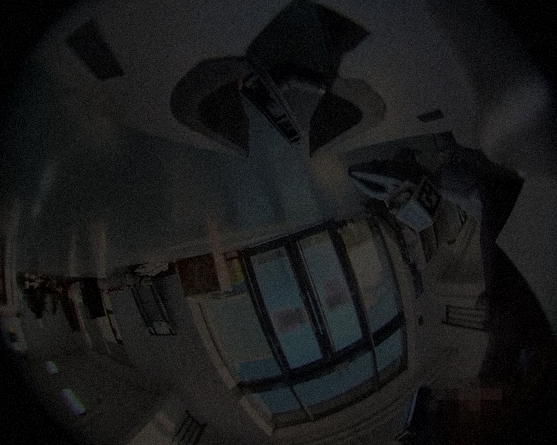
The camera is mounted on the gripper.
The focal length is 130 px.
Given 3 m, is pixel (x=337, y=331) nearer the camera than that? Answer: Yes
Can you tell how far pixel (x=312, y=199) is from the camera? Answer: Approximately 0.87 m.
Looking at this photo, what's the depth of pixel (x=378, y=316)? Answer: Maybe 1.91 m.
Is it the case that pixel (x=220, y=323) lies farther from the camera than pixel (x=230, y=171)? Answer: Yes
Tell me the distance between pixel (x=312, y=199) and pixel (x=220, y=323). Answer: roughly 2.46 m
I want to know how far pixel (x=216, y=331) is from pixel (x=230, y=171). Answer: 2.68 m
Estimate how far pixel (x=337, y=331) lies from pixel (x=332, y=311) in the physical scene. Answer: They're about 0.43 m apart.
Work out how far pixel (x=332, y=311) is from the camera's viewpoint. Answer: Estimated at 1.93 m.
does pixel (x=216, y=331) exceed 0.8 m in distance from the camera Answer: Yes
